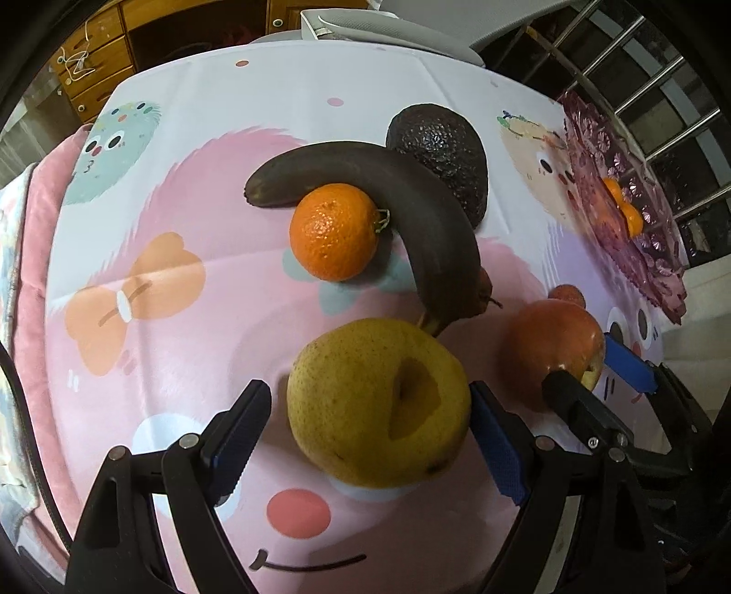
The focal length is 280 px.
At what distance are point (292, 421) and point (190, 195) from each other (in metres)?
0.142

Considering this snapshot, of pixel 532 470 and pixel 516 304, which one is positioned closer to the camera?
pixel 532 470

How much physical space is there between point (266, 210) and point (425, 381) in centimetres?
12.3

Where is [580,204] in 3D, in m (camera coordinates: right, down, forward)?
(0.234, -0.114, 0.222)

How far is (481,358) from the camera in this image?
0.157 metres

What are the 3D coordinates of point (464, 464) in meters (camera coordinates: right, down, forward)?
(0.060, 0.092, 0.142)

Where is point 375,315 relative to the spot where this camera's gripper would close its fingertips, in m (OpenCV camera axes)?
(0.006, -0.032, 0.017)

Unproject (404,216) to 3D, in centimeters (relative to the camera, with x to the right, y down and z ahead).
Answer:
(1.8, -4.1, 11.7)

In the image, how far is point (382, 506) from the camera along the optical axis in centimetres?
12.7

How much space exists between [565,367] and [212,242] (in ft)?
0.637

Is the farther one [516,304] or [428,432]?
[516,304]

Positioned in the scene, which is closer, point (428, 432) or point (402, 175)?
point (428, 432)

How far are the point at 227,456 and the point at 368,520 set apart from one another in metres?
0.099

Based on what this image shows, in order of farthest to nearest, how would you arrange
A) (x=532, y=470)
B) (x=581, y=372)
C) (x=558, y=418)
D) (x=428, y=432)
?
(x=558, y=418) > (x=581, y=372) > (x=428, y=432) > (x=532, y=470)

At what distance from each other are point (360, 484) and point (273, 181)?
14.2cm

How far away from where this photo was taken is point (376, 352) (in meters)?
0.088

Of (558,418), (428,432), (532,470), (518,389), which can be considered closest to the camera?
(532,470)

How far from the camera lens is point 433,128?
12.1cm

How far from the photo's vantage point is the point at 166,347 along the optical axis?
0.393 ft

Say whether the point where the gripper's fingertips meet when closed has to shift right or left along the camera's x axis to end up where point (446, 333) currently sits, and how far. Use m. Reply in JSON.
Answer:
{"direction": "right", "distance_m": 0.047}

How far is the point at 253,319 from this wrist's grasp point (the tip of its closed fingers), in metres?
0.063

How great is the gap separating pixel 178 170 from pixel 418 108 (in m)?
0.153

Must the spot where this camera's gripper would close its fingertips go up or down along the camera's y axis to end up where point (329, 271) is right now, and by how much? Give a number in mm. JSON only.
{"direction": "up", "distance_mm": 52}

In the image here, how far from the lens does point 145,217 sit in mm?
127

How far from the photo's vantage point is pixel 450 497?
0.136 meters

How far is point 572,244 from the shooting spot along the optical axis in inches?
7.94

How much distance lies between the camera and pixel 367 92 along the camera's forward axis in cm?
18.3
